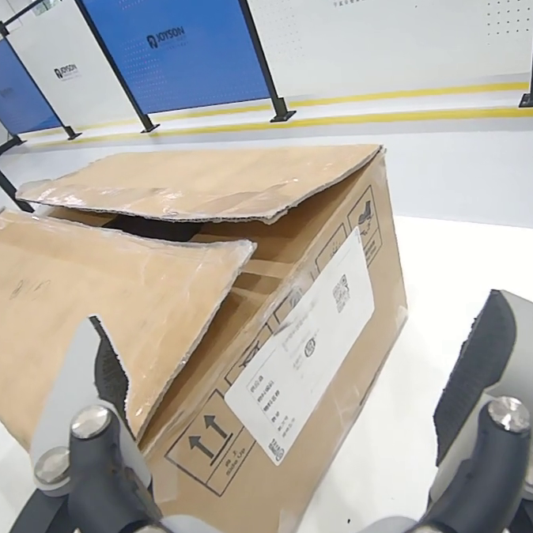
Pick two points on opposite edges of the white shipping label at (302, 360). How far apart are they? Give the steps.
Physical size ≈ 11.8 cm
Endpoints: (250, 432), (368, 271)
Size in pixels = sqrt((368 - 250)^2 + (432 - 271)^2) = 200 px
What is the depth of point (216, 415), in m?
0.165
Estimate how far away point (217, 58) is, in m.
2.424
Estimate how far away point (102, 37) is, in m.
2.692
